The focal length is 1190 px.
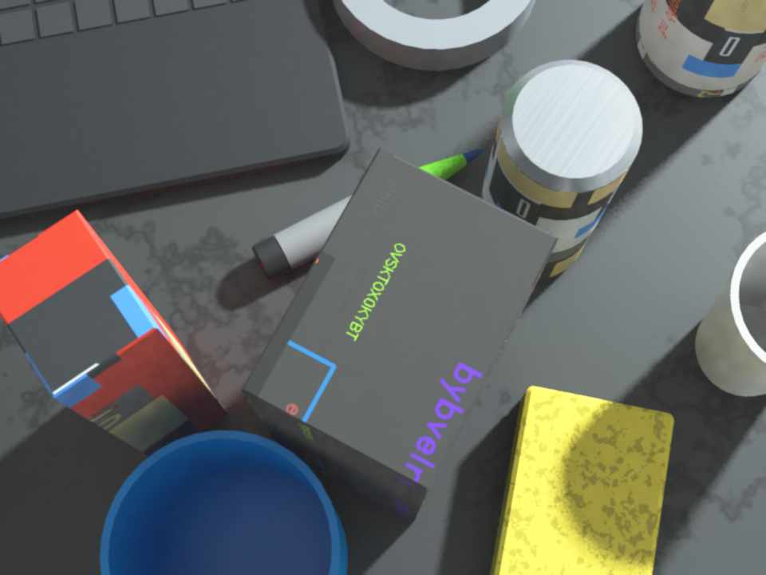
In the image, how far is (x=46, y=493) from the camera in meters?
0.540

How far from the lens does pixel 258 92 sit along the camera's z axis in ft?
1.892

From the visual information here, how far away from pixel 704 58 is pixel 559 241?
12.1 cm

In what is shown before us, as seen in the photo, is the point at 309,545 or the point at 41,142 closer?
the point at 309,545

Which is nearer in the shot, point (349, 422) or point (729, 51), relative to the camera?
point (349, 422)

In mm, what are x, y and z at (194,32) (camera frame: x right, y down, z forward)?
(-92, -125, 584)

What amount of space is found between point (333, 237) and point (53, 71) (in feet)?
0.807

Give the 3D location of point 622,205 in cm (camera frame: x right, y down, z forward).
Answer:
(11.6, -3.9, 57.5)

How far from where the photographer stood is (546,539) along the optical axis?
0.505m

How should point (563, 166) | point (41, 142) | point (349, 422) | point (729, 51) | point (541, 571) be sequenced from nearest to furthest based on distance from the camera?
point (349, 422) → point (563, 166) → point (541, 571) → point (729, 51) → point (41, 142)

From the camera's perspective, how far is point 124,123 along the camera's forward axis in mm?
572

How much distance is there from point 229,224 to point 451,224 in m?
0.197

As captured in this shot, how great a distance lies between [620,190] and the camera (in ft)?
1.893

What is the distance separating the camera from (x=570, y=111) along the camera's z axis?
1.454 feet

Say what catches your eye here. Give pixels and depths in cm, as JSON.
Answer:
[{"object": "can", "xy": [562, 152], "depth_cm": 43.9}]

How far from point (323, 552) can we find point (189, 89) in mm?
228

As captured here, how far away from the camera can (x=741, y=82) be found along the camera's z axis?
57.5 cm

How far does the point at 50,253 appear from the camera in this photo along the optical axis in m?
0.380
